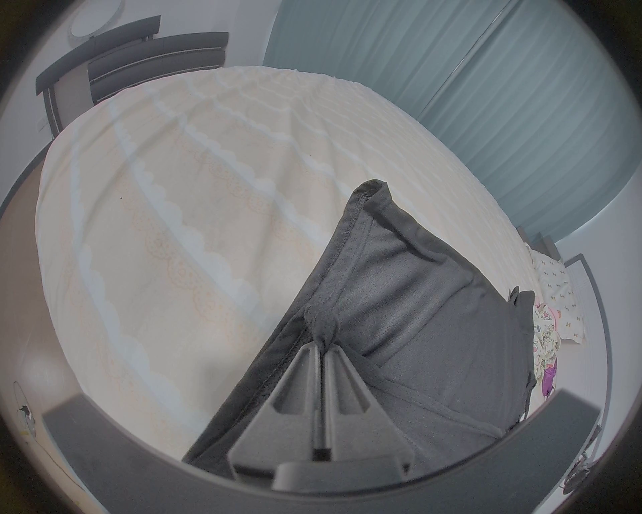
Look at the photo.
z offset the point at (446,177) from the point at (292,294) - 11.0 in
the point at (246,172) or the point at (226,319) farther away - the point at (246,172)
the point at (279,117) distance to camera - 8.5 in
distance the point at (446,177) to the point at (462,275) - 14.2 in
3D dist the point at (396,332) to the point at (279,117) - 12.2 in
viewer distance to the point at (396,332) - 5.0 in
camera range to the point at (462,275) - 7.5 in
